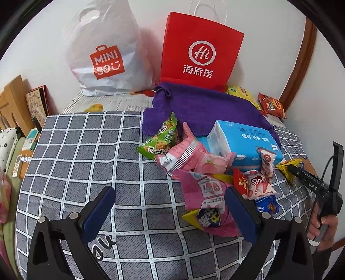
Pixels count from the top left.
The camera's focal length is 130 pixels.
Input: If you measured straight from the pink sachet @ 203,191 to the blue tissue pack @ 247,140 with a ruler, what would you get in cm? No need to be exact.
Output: 14 cm
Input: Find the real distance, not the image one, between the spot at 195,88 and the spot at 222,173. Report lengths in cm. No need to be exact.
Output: 32 cm
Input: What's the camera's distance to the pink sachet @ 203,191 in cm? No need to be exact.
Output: 14 cm
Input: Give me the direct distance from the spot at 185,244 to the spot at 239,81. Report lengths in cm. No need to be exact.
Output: 62 cm
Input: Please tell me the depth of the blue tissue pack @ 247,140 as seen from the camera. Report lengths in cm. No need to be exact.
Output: 21 cm
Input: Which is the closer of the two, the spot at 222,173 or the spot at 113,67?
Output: the spot at 222,173
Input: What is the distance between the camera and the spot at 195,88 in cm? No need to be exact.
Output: 39 cm
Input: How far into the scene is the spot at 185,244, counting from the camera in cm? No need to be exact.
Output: 13 cm
